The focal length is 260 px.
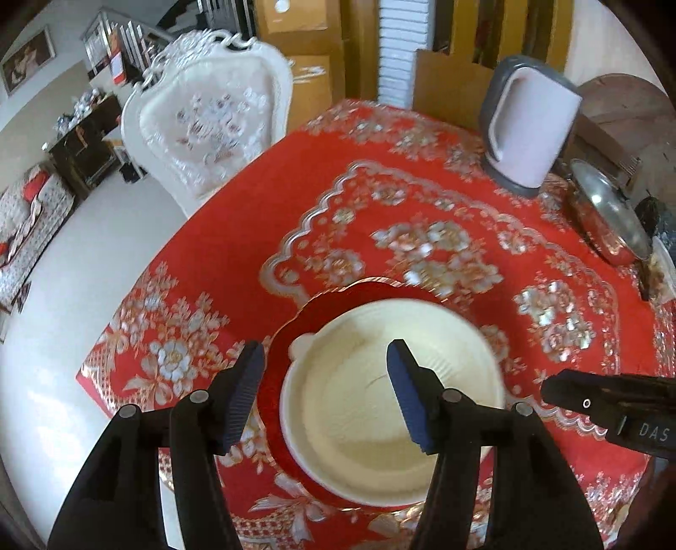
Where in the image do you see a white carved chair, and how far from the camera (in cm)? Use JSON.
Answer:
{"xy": [207, 123], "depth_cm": 57.3}

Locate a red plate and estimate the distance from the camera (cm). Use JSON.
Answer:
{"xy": [333, 303], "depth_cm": 22.9}

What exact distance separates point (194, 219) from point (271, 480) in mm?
368

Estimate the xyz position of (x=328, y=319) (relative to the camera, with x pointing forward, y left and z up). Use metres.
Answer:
(0.221, -0.003, -0.035)

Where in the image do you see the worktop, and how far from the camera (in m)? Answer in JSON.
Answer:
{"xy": [485, 178], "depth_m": 0.387}

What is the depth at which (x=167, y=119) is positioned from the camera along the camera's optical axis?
1.618 feet

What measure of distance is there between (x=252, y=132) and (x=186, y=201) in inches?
11.41

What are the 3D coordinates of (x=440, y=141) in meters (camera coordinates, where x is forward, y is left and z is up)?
(0.452, -0.241, 0.284)

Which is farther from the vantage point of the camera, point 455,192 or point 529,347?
point 455,192

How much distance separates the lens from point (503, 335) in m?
0.243

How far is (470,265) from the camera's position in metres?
0.293

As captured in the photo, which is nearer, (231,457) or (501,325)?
(231,457)

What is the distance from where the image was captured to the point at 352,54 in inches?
28.72

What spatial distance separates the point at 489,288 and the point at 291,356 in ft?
0.803

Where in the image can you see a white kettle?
[527,123]

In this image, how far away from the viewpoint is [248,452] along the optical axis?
201mm

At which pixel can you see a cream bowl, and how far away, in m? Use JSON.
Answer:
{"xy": [380, 406], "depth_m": 0.170}

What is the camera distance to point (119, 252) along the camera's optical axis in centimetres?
138.1

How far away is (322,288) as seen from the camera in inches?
11.40

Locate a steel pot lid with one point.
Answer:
(609, 211)

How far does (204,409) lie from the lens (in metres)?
0.067

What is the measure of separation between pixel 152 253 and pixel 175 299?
54.22 inches

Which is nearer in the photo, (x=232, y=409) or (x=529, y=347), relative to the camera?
(x=232, y=409)
